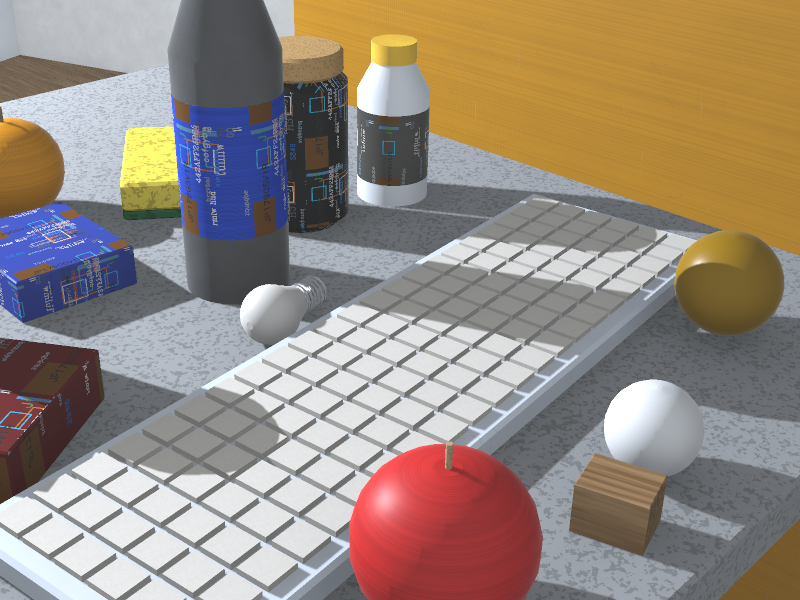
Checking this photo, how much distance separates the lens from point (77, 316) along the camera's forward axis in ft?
1.98

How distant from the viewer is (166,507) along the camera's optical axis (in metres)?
0.43

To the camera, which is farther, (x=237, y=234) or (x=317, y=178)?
(x=317, y=178)

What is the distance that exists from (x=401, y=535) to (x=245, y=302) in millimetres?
229

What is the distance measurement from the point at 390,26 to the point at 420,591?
2.529 feet

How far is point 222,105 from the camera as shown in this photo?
22.12 inches

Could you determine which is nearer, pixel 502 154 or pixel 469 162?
pixel 469 162

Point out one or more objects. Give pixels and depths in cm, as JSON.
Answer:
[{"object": "keyboard", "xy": [339, 413], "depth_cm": 49.3}, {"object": "block", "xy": [618, 503], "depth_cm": 43.2}]

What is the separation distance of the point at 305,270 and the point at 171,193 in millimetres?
119

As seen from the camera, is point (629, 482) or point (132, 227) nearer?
point (629, 482)

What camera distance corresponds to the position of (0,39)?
4.06 m

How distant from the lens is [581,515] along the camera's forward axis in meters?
0.44

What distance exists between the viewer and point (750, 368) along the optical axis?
0.57 metres

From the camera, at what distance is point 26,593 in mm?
410

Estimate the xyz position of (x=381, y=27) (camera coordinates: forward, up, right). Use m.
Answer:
(1.055, 0.263, -0.018)

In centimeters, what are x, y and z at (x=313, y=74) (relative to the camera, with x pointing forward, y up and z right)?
(65.2, 13.5, -5.2)

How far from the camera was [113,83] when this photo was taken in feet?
3.20

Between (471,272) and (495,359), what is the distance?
9.5 centimetres
